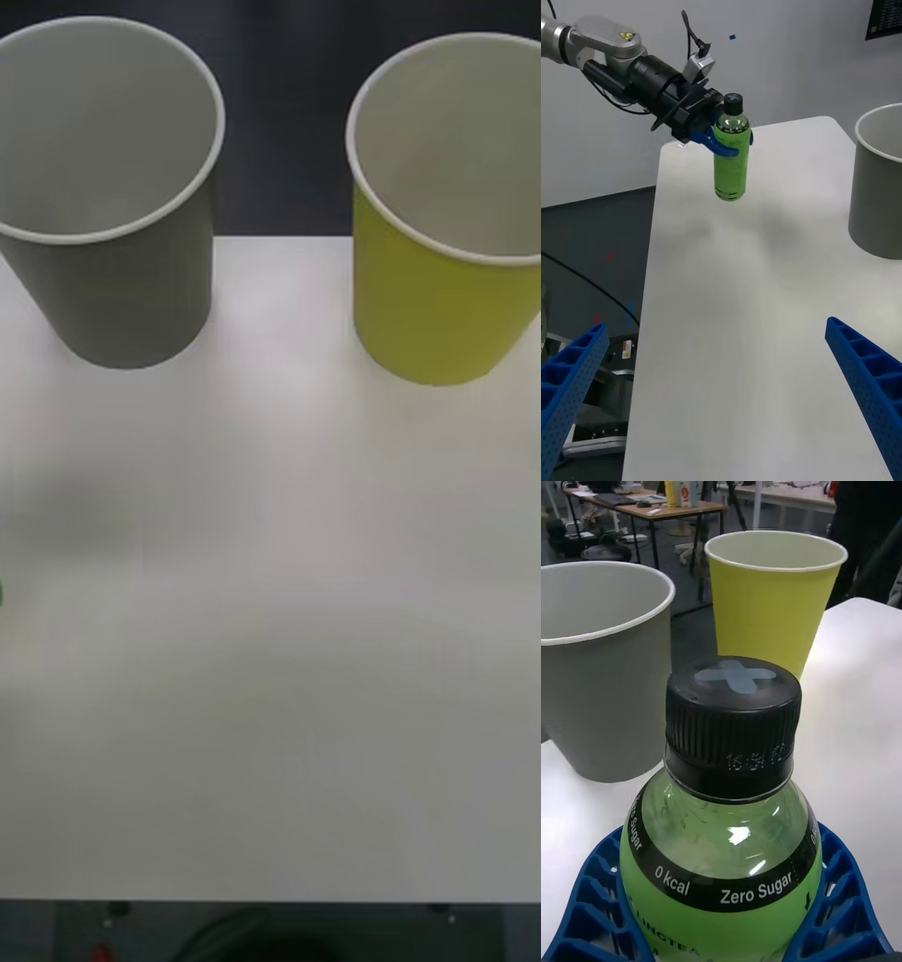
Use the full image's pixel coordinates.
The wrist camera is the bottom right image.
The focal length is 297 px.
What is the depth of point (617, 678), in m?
0.29
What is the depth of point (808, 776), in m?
0.42
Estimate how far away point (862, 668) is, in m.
0.61
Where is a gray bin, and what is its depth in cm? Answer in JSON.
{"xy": [598, 669], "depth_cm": 26.7}
